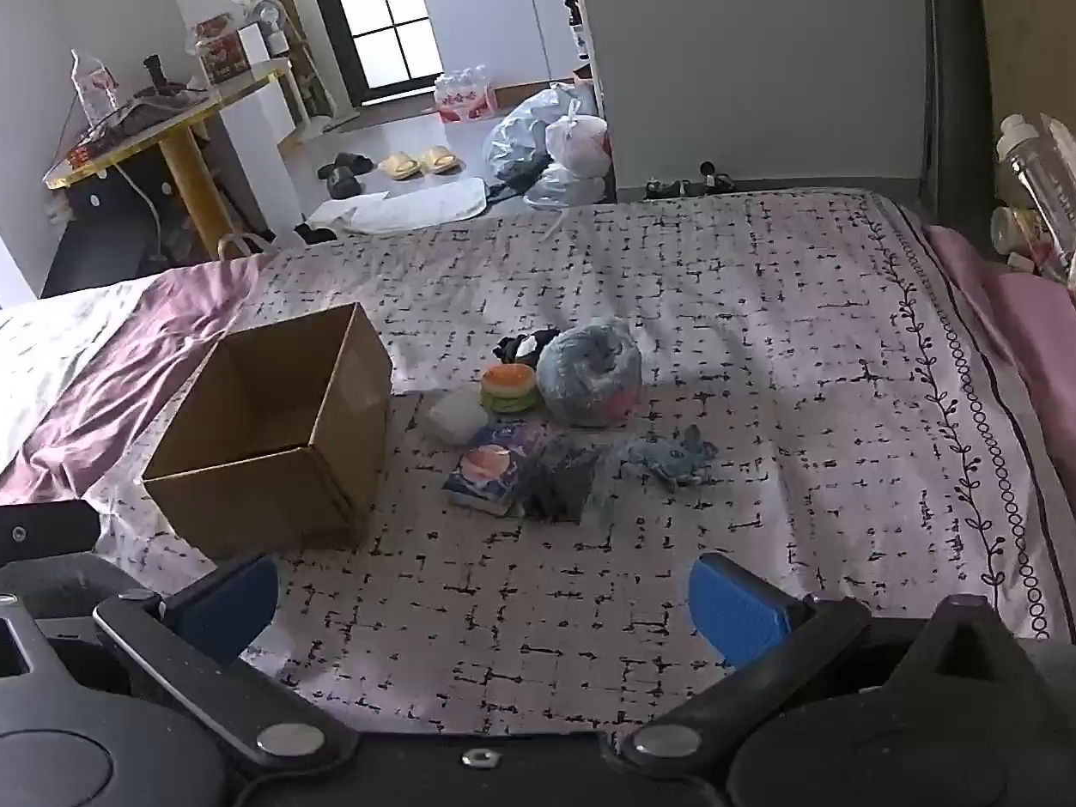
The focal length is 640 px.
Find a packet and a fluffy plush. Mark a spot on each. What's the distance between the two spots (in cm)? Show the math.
Packet: at (493, 470), depth ≈ 44.9 cm
Fluffy plush: at (588, 371), depth ≈ 46.2 cm
Offset across the image ≈ 9.9 cm
Depth offset = 46.2 - 44.9 = 1.3 cm
Total distance = √(offset across the image² + depth offset²) = √(9.9² + 1.3²) = 10.0 cm
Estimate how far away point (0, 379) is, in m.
0.902
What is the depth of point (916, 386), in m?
0.425
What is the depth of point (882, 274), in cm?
51.6
